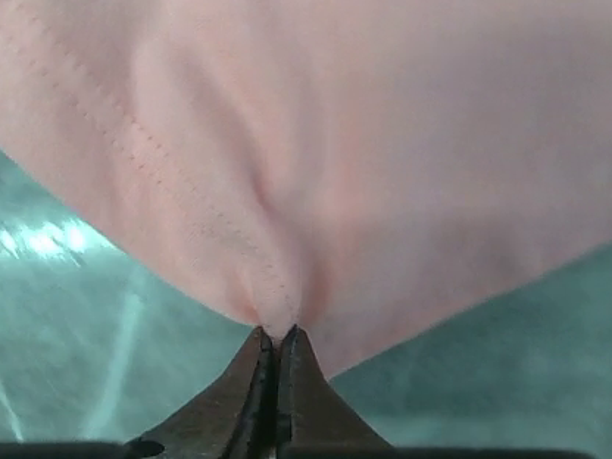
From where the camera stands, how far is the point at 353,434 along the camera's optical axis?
8.0 cm

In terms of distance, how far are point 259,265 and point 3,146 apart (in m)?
0.067

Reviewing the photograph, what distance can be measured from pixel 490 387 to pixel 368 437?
9.2 centimetres

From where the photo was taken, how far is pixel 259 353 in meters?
0.123

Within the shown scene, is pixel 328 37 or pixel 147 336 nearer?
pixel 328 37

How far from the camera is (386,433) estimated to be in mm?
164

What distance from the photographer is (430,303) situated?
0.497 feet

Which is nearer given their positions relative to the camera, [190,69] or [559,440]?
[190,69]

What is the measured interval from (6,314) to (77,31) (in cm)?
7.7

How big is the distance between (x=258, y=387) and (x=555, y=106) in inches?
3.77

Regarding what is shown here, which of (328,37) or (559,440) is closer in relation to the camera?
(328,37)

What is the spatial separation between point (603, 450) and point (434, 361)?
0.198ft

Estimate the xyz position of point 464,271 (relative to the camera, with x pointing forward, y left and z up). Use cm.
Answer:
(14.9, -4.1, -1.1)

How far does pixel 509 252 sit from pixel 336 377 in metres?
0.057

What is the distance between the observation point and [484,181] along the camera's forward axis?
143mm

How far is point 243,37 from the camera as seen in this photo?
13.3 cm

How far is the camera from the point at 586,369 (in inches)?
6.21

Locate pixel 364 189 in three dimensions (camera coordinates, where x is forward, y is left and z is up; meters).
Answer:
(0.143, -0.014, 0.010)

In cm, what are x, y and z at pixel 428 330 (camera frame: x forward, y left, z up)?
(15.4, -3.3, -2.7)

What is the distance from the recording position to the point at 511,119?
139 millimetres

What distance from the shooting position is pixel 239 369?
0.111m
